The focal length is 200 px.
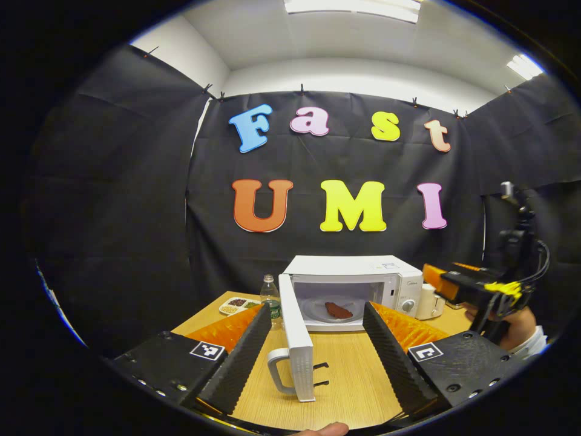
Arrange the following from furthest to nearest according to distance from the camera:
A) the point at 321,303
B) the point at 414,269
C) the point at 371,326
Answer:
the point at 321,303
the point at 414,269
the point at 371,326

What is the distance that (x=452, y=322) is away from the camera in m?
0.39

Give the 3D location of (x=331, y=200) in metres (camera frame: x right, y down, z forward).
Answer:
(0.199, -0.096, 0.918)

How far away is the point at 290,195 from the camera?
93.5 centimetres

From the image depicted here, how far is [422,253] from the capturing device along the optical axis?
81.0 centimetres

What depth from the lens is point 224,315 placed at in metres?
0.59

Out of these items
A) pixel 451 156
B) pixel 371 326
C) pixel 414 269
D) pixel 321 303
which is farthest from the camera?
pixel 451 156

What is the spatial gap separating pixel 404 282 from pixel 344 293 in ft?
0.91

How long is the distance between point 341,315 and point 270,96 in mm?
1342

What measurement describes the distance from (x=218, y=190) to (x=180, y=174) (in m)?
0.23

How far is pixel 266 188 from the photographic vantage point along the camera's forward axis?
940mm

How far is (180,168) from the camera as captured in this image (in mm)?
830

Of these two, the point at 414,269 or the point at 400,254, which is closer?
the point at 414,269

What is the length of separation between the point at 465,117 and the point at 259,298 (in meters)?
1.88

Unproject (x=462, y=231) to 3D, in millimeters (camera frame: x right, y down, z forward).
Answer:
(947, 81, 763)

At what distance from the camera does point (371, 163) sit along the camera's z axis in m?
0.92

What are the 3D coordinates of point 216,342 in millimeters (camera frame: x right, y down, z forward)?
(-46, 77, 81)

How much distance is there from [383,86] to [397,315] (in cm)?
156.0

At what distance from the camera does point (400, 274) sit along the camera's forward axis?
437mm

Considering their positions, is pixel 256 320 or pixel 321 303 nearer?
pixel 256 320

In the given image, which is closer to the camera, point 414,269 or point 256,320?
point 256,320

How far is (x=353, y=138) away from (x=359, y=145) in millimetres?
55

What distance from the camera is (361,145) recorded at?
36.94 inches
